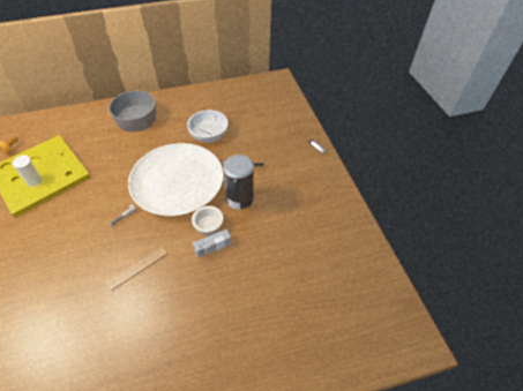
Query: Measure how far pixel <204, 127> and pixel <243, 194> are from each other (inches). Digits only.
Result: 11.8
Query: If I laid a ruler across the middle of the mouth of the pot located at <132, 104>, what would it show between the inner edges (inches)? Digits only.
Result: 4.8
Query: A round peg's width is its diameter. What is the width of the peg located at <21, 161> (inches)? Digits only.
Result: 1.4
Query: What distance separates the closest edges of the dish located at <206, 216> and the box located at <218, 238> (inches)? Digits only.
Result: 0.4
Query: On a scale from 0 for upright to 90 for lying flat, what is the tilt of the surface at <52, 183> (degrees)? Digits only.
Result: 89
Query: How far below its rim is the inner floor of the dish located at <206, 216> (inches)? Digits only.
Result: 0.9
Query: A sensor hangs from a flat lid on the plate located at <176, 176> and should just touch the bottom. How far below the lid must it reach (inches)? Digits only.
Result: 0.9
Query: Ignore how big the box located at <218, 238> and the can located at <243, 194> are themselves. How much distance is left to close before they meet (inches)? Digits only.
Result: 2.8
